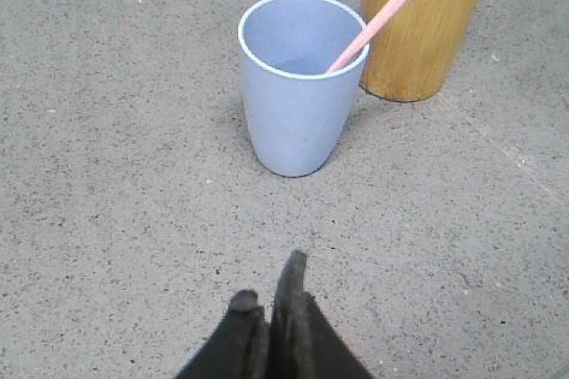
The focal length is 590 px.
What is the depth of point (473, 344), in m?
0.35
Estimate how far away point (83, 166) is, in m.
0.42
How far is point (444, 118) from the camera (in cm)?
46.5
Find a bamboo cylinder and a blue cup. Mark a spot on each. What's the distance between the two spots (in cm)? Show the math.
Bamboo cylinder: pixel (413, 51), depth ≈ 43.4 cm
Blue cup: pixel (292, 35), depth ≈ 39.2 cm
Offset in the image plane ≈ 8.9 cm
Depth offset = 43.4 − 39.2 = 4.2 cm
Straight-line distance = √(offset in the image plane² + depth offset²) = √(8.9² + 4.2²) = 9.8 cm
